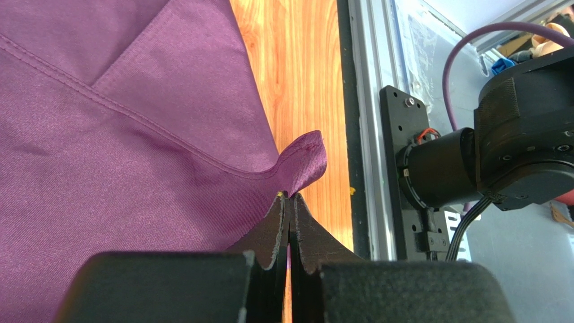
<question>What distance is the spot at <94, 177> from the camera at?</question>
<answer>14.7 centimetres</answer>
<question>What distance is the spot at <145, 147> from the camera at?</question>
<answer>16.5 centimetres</answer>
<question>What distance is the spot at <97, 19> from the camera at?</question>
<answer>17.1 centimetres</answer>
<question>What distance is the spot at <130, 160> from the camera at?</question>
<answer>15.8 centimetres</answer>
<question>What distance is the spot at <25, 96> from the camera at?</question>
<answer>14.1 centimetres</answer>
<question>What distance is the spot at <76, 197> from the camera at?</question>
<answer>14.1 centimetres</answer>
